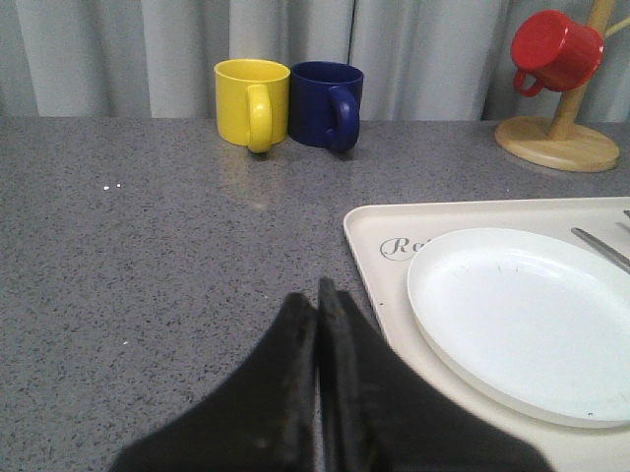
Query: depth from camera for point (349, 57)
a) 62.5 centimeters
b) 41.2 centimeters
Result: a)
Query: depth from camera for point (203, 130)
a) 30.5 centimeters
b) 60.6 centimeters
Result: b)
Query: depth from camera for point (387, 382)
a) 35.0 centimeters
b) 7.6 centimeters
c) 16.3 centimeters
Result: b)
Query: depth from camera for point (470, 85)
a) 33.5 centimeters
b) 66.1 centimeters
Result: b)
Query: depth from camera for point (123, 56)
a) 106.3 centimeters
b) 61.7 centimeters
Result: b)
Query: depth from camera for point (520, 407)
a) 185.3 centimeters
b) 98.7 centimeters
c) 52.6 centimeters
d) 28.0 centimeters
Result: d)
